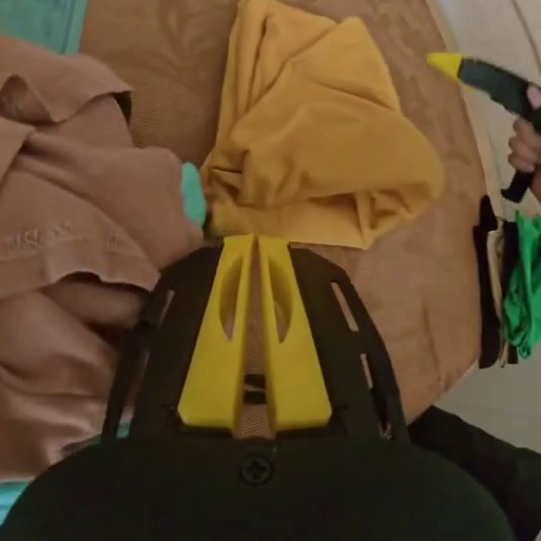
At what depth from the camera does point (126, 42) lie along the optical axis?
21.1 centimetres

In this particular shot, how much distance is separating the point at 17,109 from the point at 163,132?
15.5 cm

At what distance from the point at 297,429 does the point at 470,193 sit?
0.752 metres

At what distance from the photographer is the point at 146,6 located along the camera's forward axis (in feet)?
0.719

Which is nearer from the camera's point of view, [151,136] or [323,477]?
[323,477]

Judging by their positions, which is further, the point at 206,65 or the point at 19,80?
the point at 206,65

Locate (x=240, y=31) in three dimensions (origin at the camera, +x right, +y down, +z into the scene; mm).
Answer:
(-32, -268, 266)

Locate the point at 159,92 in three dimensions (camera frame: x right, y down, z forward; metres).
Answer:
(-0.103, -0.164, 0.233)

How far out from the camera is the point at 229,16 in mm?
277

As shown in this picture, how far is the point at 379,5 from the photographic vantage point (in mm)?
476

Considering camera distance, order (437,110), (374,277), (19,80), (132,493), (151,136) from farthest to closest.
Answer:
(437,110)
(374,277)
(151,136)
(19,80)
(132,493)

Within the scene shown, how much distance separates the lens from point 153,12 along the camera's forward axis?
0.225 metres

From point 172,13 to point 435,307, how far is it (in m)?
0.578

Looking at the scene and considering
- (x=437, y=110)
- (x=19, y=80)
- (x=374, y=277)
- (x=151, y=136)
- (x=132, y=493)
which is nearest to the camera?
(x=132, y=493)

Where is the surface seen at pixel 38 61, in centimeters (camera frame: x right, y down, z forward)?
(-12.1, -10.5, 10.0)

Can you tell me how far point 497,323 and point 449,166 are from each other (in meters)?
0.398

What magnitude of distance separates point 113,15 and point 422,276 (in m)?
0.548

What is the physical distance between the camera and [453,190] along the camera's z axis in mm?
551

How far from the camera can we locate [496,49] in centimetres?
63.1

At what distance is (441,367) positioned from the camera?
0.467 m

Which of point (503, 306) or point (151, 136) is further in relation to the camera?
point (503, 306)

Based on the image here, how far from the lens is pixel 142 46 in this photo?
0.222 m

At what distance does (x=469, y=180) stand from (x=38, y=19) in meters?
0.839
